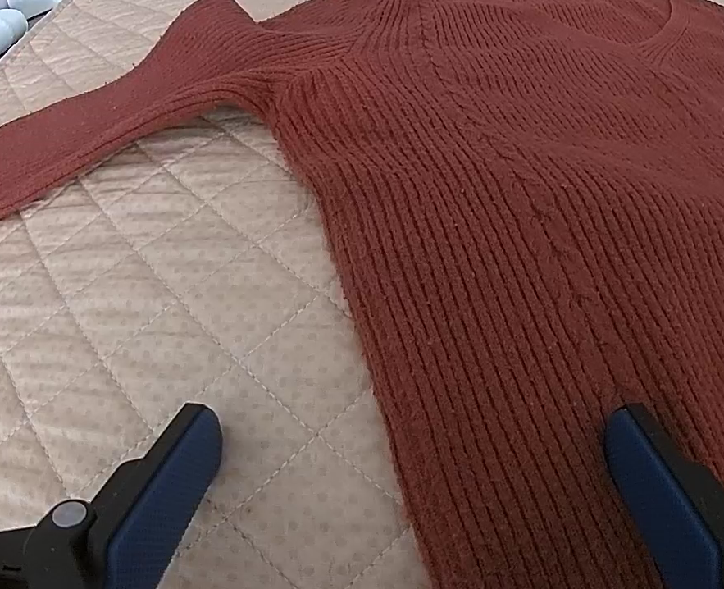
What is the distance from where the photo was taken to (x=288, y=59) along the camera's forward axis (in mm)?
201

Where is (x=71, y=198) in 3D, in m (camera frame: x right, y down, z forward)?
(-0.121, -0.038, 0.183)

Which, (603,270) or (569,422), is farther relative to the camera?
(603,270)

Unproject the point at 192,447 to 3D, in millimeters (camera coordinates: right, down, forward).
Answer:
(-37, 33, 102)

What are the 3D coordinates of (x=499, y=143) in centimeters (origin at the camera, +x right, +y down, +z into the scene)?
(4.7, -5.2, 16.3)

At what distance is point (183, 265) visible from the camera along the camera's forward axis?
15.6 centimetres

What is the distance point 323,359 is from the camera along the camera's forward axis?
0.437 ft

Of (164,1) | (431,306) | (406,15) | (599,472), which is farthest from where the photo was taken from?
(164,1)

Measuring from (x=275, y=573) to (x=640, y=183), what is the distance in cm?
15.5

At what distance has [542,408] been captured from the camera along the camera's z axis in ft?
0.370

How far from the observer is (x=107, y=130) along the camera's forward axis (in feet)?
0.611

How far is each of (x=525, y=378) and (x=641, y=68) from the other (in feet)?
0.616

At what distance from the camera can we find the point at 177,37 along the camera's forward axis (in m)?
0.210

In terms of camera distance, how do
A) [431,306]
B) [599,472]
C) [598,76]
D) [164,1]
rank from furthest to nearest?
[164,1] > [598,76] > [431,306] > [599,472]

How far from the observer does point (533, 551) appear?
0.094 meters

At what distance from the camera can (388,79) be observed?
0.631 feet

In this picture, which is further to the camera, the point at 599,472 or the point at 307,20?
the point at 307,20

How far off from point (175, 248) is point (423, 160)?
88mm

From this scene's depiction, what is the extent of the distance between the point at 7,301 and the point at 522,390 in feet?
0.569

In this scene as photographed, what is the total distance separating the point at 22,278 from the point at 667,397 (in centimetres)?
21.2

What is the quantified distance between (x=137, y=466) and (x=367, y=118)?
142 mm

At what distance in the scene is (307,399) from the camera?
0.415 ft
